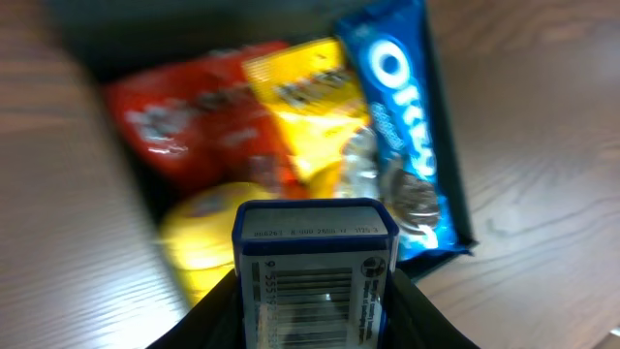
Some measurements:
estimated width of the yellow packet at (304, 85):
6.1 centimetres
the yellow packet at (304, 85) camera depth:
20.2 centimetres
